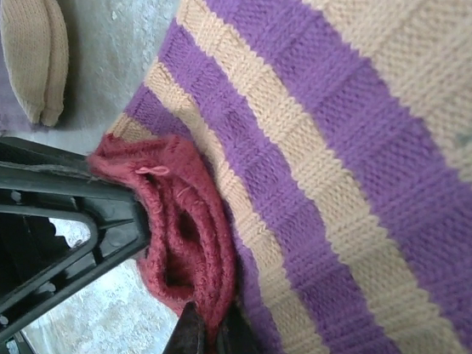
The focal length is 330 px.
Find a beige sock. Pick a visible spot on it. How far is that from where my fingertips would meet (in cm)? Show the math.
Where the fingertips would meet: at (210, 317), depth ≈ 9.5 cm
Beige sock: at (25, 25), depth ≈ 13.4 cm
Forward = object depth - fingertip depth = 13.4 - 9.5 = 3.9 cm
Right of the fingertips ≈ -7.4 cm
Down from the fingertips ≈ -10.4 cm
Distance = √(forward² + right² + down²) = √(3.9² + (-7.4)² + (-10.4)²) = 13.3 cm
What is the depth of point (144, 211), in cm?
8.3
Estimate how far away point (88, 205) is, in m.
0.08
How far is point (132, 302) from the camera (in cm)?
15.7
